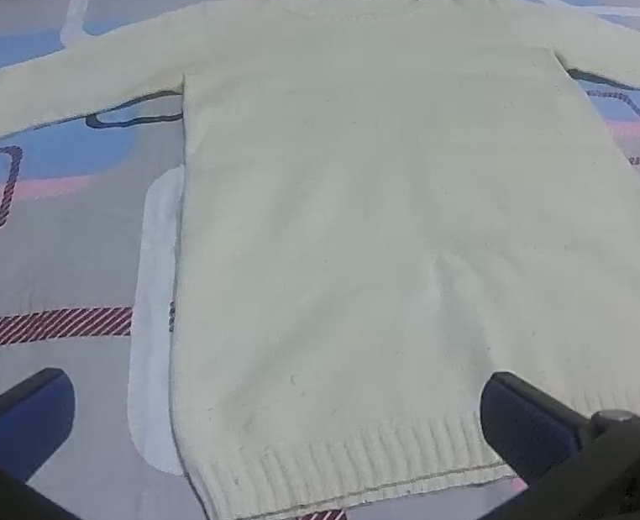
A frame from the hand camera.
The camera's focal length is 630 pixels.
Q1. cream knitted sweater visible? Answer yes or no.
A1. Yes.

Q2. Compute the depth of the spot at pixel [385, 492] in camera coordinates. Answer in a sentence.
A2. The spot at pixel [385, 492] sits about 301mm away.

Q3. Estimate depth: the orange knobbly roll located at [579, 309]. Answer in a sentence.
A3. I don't see an orange knobbly roll.

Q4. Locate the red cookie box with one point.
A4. No red cookie box in view, so I can't say.

